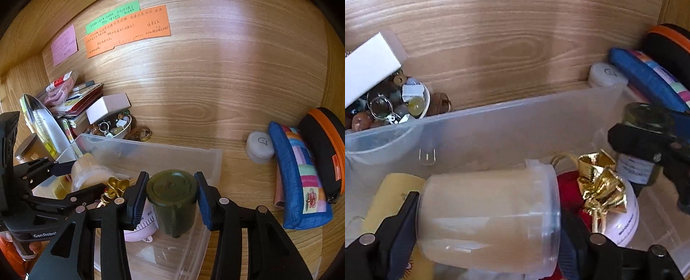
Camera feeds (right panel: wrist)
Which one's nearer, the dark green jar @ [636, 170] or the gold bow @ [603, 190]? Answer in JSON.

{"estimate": "gold bow"}

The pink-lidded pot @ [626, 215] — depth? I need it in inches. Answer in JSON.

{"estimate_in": 4.7}

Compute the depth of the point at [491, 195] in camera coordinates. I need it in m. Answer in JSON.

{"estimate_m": 0.097}

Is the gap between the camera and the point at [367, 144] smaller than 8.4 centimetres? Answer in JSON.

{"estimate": false}

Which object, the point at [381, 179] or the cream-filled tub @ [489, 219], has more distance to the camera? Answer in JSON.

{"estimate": "point at [381, 179]"}

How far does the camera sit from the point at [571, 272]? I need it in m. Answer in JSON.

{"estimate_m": 0.074}

